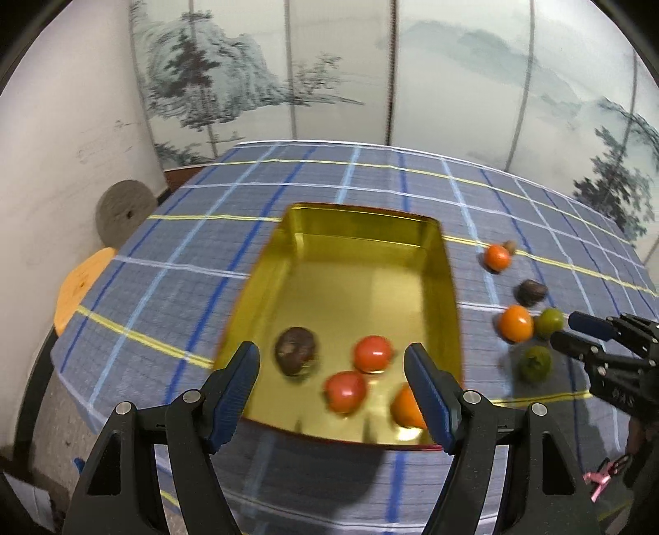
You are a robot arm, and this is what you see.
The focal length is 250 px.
- How far does pixel column 250, row 256 lie from the point of view of this shot (millimeters)? Leave out the unit.
= 300
- Give the depth of pixel column 412, row 301 relative to the camera. Measure in millimeters. Leave out the unit.
= 251
- I want to know how far pixel column 253, row 454 is from the camera. Measure in millimeters. Leave out the unit.
= 154
- So how far away from us is pixel column 303, row 253 in this picture (millimeters)? Leave out the unit.
= 299
